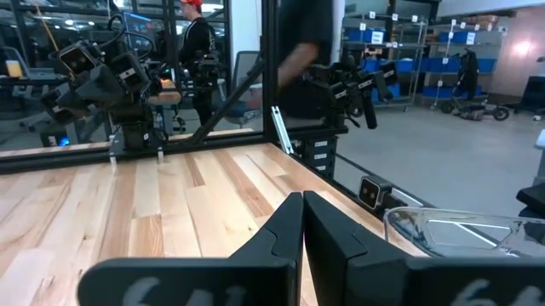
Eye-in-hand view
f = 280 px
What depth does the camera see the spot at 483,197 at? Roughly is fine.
Close to 2.28 m.

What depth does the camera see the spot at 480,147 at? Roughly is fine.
Close to 3.43 m.

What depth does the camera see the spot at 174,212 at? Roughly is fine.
Close to 0.45 m.

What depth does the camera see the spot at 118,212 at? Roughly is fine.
Close to 0.45 m.

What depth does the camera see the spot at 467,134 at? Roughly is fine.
Close to 3.92 m.

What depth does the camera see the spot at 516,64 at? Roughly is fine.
Close to 4.11 m.

